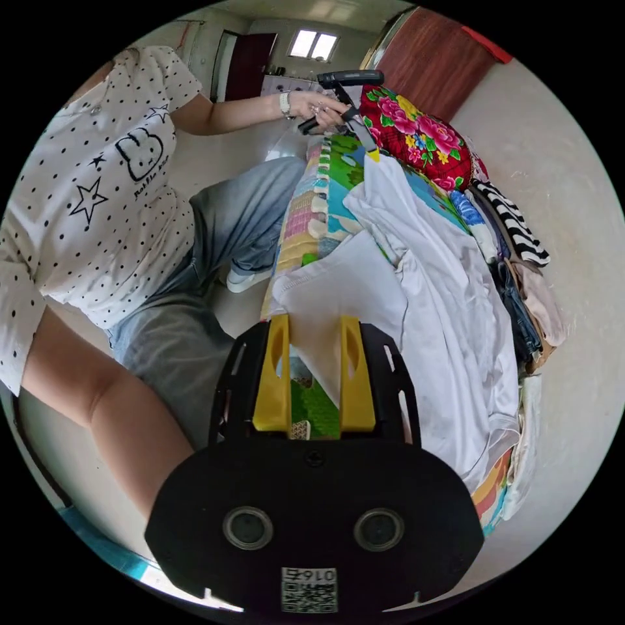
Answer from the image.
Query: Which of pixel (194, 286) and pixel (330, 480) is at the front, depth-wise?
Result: pixel (330, 480)
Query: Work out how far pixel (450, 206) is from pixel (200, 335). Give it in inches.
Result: 47.3 in
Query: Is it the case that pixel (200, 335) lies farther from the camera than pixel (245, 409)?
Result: yes
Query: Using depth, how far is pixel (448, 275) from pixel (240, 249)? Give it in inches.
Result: 26.9 in
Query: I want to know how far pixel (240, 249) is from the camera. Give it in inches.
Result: 25.3 in
